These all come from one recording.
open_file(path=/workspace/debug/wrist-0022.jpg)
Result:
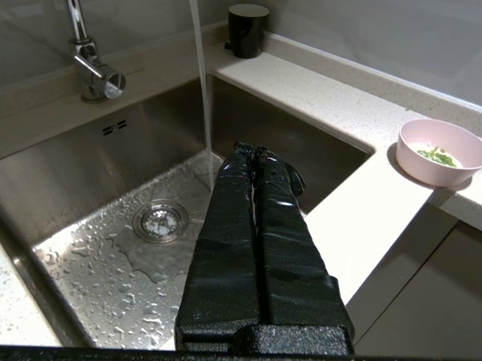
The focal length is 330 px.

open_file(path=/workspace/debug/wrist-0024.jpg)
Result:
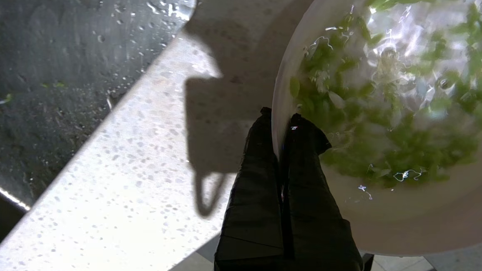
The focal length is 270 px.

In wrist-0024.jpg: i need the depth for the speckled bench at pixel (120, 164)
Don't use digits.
fifteen centimetres
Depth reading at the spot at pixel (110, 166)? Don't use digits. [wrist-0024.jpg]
fifteen centimetres
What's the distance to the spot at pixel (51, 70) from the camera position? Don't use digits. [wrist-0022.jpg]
fifty-seven centimetres
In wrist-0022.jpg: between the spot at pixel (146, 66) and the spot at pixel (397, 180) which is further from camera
the spot at pixel (146, 66)
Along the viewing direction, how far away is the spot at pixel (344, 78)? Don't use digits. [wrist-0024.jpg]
thirteen centimetres
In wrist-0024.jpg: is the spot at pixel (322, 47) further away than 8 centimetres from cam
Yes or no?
yes
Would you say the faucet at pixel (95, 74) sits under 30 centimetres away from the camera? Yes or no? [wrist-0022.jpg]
no
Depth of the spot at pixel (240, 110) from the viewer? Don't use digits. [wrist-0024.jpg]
fourteen centimetres
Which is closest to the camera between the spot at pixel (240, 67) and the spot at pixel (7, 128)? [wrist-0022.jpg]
the spot at pixel (7, 128)
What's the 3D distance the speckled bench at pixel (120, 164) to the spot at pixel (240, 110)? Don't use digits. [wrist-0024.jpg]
eight centimetres
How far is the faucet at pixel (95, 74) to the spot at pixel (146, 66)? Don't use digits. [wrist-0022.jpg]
twenty-one centimetres
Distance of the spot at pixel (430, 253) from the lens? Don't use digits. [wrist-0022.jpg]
fifty-seven centimetres
